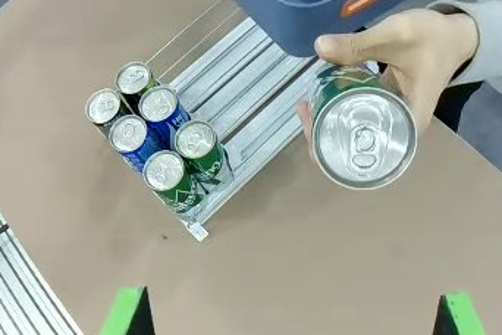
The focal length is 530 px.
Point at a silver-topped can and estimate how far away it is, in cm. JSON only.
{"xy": [198, 143], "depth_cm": 63.9}
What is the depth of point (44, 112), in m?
0.85
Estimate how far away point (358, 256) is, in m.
0.71
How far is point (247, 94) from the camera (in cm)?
81.2
